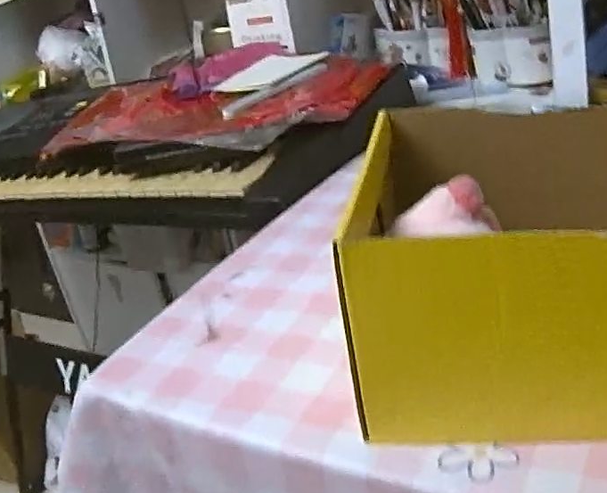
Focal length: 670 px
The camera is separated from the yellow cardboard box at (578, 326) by 27.2cm.
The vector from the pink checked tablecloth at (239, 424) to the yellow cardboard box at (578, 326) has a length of 19.2cm.
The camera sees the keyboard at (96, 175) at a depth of 82.9cm.
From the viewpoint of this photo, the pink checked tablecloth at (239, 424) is 36.1cm away.
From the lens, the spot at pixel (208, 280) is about 52.6cm away.
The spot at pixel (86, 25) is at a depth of 122.9cm.
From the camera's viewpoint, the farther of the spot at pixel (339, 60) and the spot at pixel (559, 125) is the spot at pixel (339, 60).
